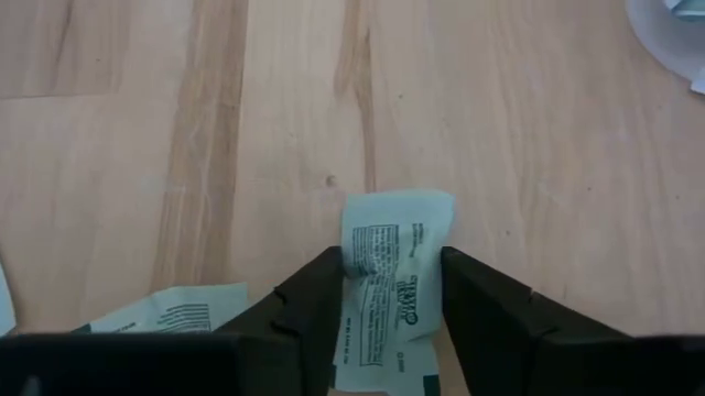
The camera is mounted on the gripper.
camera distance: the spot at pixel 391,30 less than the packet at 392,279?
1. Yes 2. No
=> 2
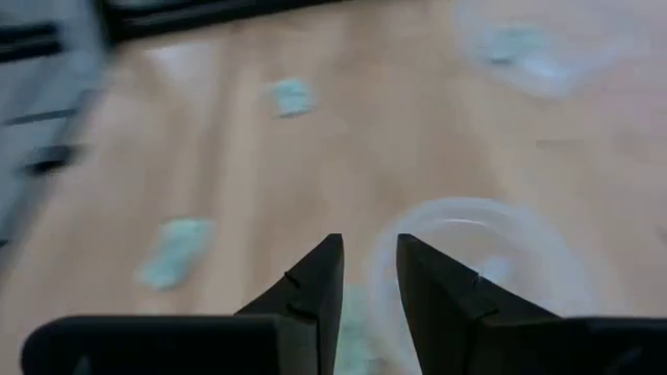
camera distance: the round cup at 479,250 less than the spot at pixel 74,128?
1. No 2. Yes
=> 2
